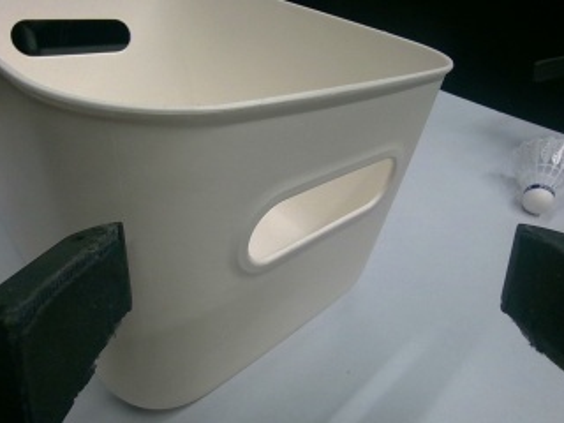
Suppose the fingers open to 3.3 cm. Is the shuttlecock narrow enough to slip between them? Answer yes or no.
Answer: No.
Taking the bin seen at [200, 177] as the reference point, is the shuttlecock to the right or to the left in the picture?
Answer: Right.
Would a robot that picked up the bin seen at [200, 177] and carried it to the shuttlecock need to move it farther from the camera or closer to the camera?
Answer: Farther.
